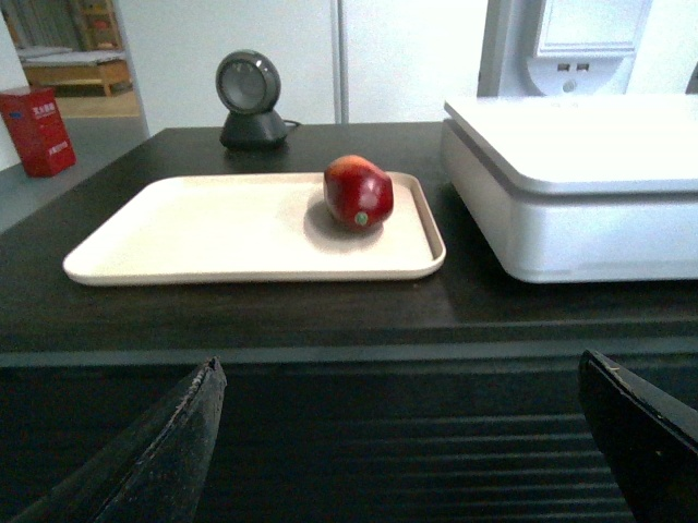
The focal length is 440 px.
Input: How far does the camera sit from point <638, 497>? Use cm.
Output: 8.2
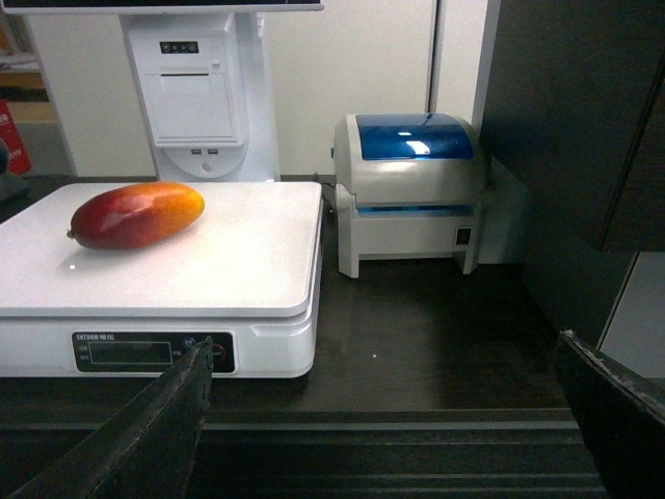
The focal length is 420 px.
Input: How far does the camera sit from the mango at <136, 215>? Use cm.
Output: 38.0
